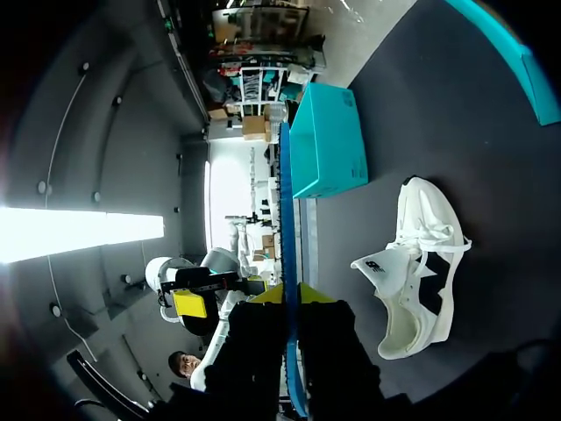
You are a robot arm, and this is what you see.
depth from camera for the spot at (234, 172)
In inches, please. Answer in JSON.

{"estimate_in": 178.1}

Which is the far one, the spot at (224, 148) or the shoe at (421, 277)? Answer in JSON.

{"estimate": "spot at (224, 148)"}

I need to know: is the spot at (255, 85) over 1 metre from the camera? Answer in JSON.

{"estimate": true}

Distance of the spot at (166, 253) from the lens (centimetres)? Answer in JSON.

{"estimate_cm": 350.2}

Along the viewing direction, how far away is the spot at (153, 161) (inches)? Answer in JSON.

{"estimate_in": 116.1}

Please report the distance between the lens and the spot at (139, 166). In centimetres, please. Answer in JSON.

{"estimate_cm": 247.6}

